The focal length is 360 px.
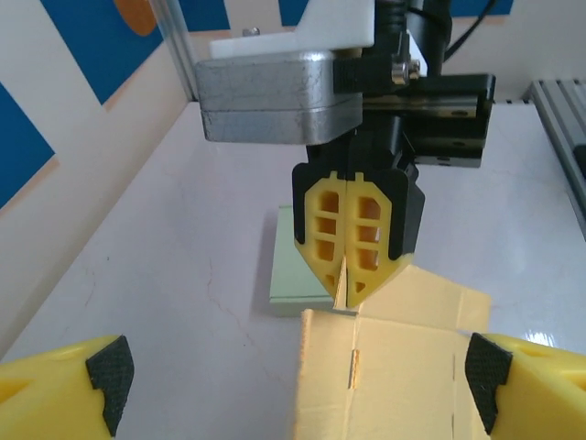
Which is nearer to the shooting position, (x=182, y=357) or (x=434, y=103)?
(x=434, y=103)

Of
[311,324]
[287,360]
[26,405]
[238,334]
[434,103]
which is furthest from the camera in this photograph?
[238,334]

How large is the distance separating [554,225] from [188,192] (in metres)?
0.549

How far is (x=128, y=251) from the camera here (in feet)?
1.777

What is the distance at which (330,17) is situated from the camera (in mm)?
87

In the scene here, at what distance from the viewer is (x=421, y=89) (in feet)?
0.462

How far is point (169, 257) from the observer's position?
0.525 meters

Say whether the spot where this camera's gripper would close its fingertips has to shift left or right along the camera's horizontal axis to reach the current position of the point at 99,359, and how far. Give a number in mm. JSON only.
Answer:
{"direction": "left", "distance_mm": 45}

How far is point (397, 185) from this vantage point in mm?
146

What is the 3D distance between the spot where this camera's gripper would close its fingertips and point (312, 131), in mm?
58

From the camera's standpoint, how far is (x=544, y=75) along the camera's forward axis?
27.50 inches

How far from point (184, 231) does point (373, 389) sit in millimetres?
419

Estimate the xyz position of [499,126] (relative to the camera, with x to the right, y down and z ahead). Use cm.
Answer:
(36.1, -16.2, 62.6)

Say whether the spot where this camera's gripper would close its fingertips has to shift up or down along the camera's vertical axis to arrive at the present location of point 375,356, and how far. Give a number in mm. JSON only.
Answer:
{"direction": "down", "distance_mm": 44}

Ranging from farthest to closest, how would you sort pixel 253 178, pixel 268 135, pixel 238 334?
pixel 253 178
pixel 238 334
pixel 268 135

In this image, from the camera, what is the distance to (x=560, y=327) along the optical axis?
0.387m

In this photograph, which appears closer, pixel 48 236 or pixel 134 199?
pixel 48 236

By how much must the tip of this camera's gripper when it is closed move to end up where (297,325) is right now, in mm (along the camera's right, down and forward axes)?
(3, 92, 336)

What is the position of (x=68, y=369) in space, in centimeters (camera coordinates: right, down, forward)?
(-4.6, 3.0, 7.2)

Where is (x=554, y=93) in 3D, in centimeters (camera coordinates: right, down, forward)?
(48.9, -23.5, 66.7)

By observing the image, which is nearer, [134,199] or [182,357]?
[182,357]

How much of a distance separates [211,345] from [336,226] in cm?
32.2

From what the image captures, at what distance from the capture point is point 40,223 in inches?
19.66

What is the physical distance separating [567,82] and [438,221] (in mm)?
455

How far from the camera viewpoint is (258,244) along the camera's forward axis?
1.706ft

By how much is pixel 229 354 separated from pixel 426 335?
245 millimetres

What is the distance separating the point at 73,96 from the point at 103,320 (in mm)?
339
